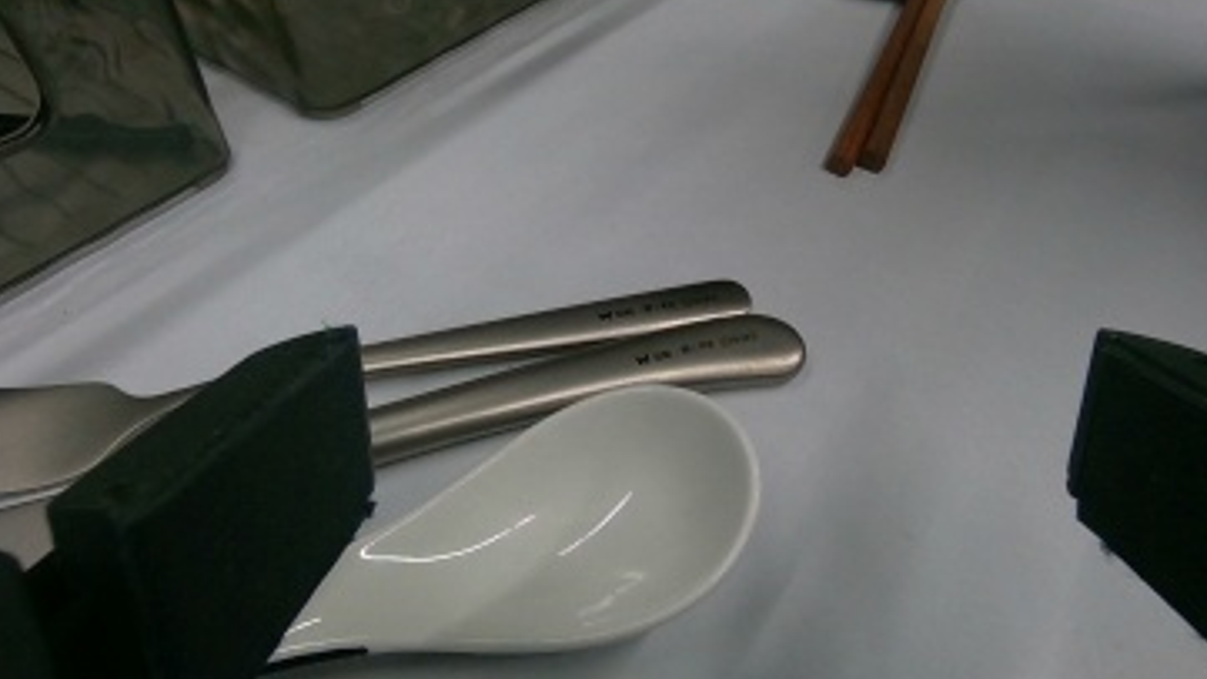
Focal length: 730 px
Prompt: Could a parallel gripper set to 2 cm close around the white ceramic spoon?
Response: No

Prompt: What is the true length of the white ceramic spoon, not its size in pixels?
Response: 6.9 cm

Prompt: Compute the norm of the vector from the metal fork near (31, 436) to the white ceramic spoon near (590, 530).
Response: 10.7 cm

